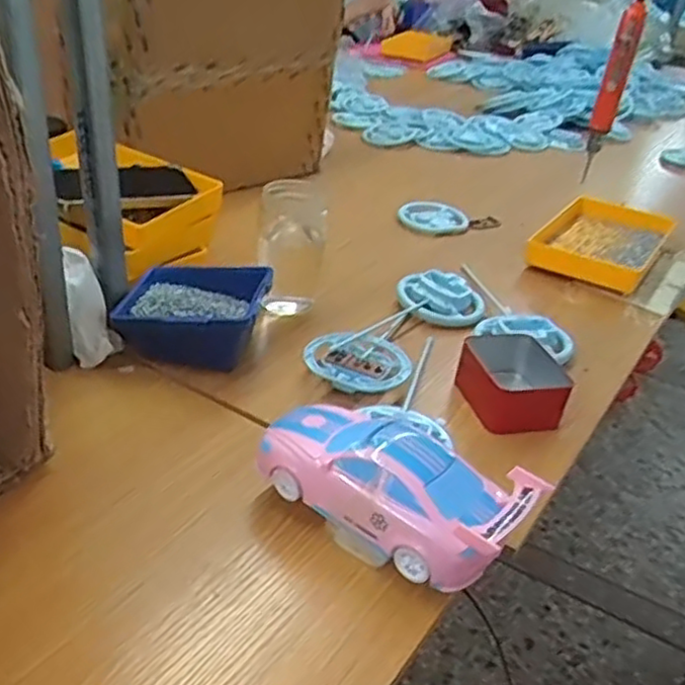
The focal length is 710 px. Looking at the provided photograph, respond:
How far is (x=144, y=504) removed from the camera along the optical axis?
1.806 ft

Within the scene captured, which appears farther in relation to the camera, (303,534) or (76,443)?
(76,443)

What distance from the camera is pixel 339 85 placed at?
1484 millimetres

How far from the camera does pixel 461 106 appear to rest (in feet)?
5.169

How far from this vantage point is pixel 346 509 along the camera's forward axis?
0.491 meters

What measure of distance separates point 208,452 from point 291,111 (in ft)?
2.074

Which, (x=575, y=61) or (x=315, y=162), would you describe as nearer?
(x=315, y=162)

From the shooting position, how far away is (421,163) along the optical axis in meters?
1.252

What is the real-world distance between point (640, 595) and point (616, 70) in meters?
1.066

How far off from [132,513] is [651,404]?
1.589 meters

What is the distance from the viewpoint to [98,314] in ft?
2.222

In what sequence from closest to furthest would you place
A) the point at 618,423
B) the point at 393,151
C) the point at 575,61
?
the point at 393,151 → the point at 575,61 → the point at 618,423

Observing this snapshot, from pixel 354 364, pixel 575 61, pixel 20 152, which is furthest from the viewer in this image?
pixel 575 61

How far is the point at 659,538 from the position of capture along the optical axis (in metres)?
1.578

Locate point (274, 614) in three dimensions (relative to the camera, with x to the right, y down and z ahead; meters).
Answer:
(-0.046, 0.186, 0.469)

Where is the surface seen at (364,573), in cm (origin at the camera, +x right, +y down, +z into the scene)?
(1.6, 16.7, 50.4)

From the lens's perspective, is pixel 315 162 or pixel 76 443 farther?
pixel 315 162

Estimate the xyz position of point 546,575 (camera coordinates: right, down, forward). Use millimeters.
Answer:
(423, 485, 1466)

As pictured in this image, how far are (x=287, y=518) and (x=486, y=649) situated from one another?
926 mm

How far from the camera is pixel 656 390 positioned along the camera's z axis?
187.5cm

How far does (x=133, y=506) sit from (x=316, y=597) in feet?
0.551

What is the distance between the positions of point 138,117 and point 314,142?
0.976 feet

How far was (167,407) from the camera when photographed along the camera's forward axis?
650 mm
